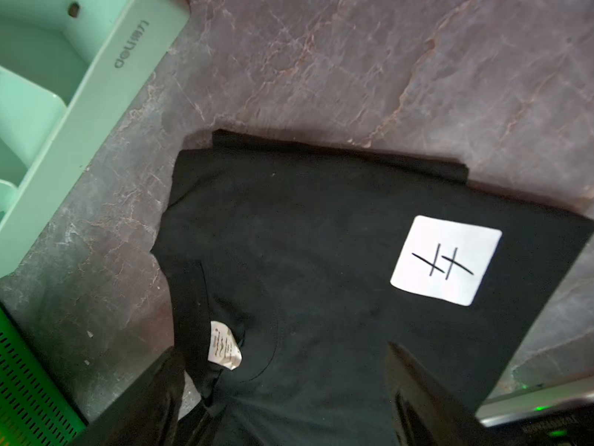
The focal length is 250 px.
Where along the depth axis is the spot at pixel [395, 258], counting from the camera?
16.9 centimetres.
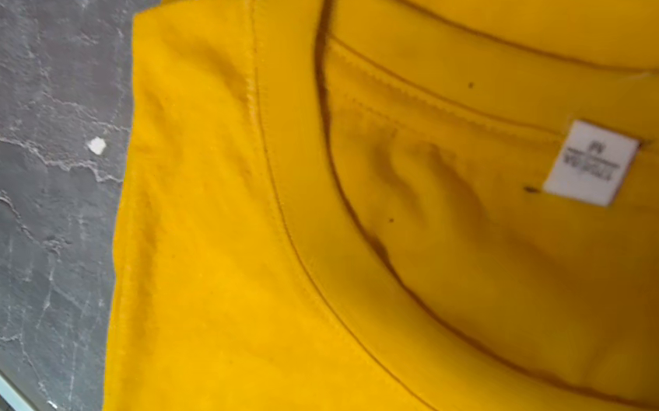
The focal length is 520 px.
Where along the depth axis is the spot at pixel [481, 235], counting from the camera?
13.8 centimetres.
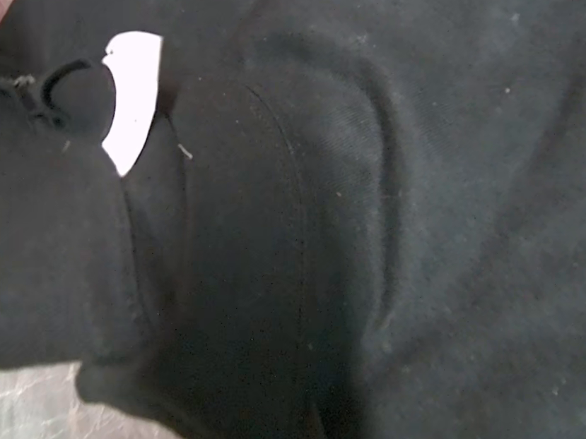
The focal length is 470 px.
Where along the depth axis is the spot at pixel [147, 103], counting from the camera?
15.6 centimetres.
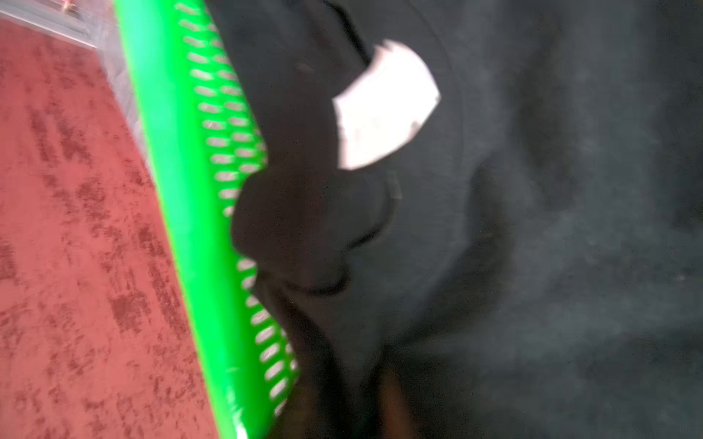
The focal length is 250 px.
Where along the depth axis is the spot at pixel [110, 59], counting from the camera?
30.0 centimetres.
